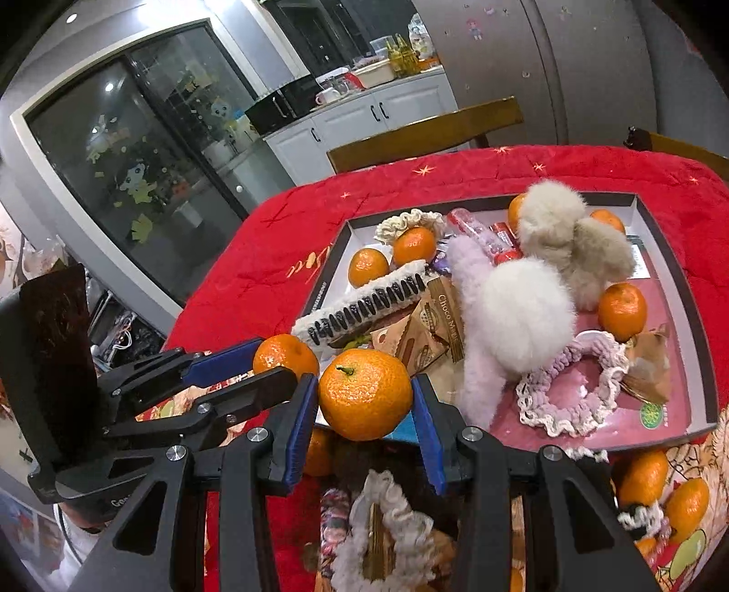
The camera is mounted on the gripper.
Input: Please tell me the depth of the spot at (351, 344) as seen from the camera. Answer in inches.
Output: 8.9
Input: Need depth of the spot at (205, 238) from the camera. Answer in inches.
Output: 60.4
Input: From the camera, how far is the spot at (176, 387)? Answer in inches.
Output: 5.7
